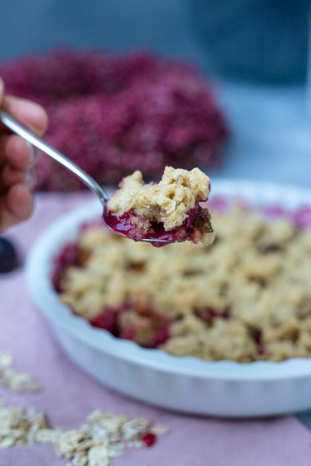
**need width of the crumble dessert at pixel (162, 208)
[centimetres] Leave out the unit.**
5.0

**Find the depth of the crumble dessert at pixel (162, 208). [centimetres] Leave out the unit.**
38.4

